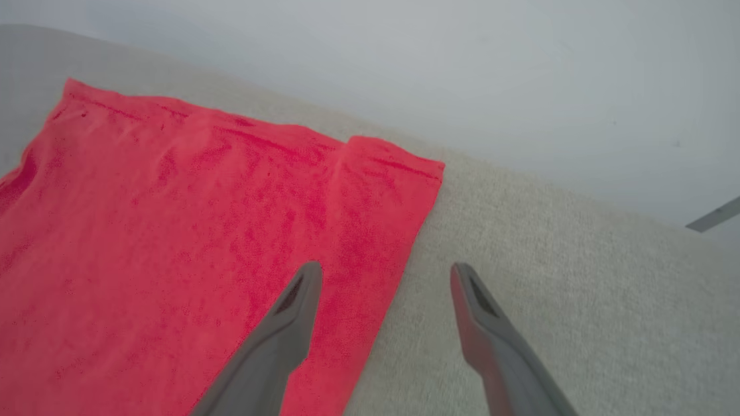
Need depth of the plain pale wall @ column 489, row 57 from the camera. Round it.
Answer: Approximately 34 cm.
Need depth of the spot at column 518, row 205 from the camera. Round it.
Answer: Approximately 24 cm.
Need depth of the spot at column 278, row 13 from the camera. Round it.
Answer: Approximately 41 cm.
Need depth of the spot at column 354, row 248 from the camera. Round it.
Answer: Approximately 22 cm.
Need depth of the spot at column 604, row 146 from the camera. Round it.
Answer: Approximately 35 cm.
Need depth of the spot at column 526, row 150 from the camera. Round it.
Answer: Approximately 40 cm.
